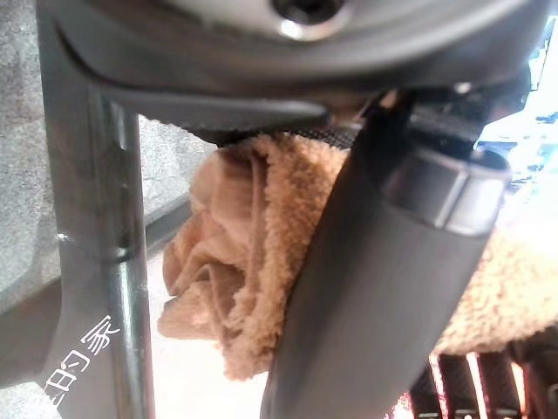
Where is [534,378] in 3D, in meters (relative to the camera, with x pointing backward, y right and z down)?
(-0.094, 0.088, 0.057)

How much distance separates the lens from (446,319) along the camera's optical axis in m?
0.067

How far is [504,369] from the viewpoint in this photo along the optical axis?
97 millimetres

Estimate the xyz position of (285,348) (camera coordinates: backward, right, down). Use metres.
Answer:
(-0.086, -0.002, 0.041)

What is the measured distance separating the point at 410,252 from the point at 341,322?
2.7 centimetres

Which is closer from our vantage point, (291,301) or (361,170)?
(361,170)

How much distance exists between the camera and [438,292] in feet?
0.205

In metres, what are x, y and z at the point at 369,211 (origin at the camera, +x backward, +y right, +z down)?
(-0.062, 0.019, -0.002)

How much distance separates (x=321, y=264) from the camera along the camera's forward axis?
73 millimetres

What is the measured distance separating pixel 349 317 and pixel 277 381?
0.034m

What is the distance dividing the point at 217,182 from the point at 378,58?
6.2 centimetres

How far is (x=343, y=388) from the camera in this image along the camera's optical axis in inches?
3.04

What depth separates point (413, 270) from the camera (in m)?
0.061

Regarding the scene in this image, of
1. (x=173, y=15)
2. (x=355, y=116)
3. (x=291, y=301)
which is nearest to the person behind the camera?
(x=173, y=15)

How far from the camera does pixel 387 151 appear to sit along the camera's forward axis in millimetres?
59

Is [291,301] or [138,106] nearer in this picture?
[138,106]

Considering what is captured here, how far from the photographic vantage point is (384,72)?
49mm

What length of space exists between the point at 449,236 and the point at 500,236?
0.158ft

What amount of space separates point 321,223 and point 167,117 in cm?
4.8

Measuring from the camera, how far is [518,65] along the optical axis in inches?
1.91

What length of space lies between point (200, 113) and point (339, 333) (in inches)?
2.65

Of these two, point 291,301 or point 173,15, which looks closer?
point 173,15

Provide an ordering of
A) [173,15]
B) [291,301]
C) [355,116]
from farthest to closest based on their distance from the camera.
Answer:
[291,301] → [355,116] → [173,15]
